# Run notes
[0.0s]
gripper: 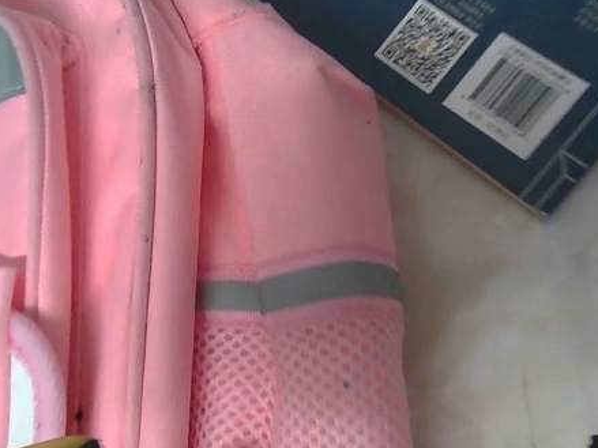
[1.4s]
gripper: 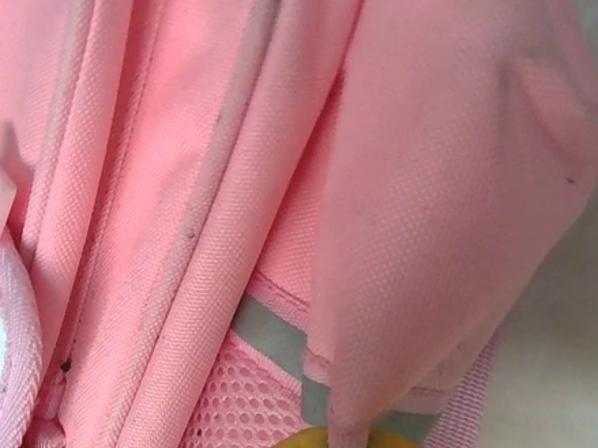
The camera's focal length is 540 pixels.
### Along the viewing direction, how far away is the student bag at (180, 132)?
Estimated at 0.110 meters.

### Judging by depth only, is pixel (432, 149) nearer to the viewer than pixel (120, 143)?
Yes.

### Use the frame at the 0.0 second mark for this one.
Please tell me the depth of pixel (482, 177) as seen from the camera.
I'd say 0.172 meters.

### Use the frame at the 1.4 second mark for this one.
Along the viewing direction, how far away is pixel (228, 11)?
I'd say 0.104 meters.

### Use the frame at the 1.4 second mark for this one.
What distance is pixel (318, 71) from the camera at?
Maybe 0.101 meters.

